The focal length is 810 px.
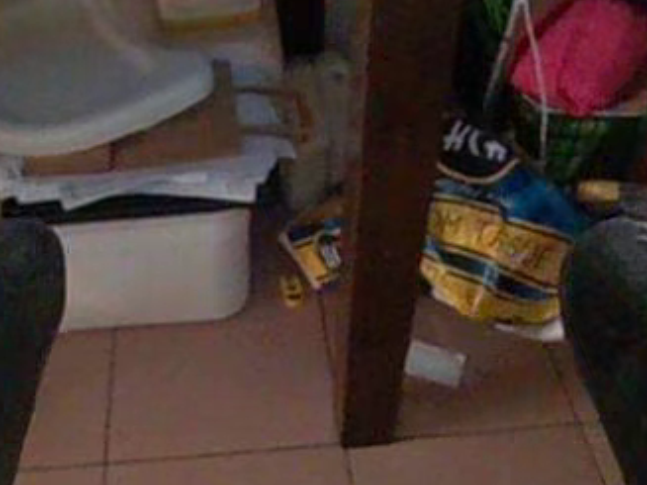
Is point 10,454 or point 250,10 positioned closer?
point 10,454

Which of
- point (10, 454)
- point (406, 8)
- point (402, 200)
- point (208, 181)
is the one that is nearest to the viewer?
point (10, 454)

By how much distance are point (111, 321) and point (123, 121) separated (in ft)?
0.890

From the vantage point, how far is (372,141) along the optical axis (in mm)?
594

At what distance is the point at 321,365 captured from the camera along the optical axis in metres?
0.978

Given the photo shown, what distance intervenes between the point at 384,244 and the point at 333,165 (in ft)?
1.001

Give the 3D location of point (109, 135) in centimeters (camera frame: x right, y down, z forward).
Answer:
(-23.0, -11.4, 85.5)

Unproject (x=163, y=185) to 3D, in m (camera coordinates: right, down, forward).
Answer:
(-0.172, -0.061, 0.854)

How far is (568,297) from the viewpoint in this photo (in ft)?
0.342

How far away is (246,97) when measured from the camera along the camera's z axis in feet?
3.044

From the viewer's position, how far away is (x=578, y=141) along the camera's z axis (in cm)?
93.9

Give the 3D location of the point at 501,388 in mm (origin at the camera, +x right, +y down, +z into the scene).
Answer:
(205, 171, 971)

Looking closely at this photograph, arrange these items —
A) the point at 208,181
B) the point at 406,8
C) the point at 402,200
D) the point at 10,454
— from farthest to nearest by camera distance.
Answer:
the point at 208,181
the point at 402,200
the point at 406,8
the point at 10,454

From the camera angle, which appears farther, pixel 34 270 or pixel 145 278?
pixel 145 278

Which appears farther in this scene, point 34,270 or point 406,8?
point 406,8

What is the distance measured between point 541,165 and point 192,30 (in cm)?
44.0

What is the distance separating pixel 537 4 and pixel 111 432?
2.220 ft

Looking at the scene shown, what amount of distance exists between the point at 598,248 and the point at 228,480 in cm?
83.6

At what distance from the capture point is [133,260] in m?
0.918

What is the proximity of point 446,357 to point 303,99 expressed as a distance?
348 mm

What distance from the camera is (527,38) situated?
0.934 metres

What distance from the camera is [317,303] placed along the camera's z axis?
1035 mm

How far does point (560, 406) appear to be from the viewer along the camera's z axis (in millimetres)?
963
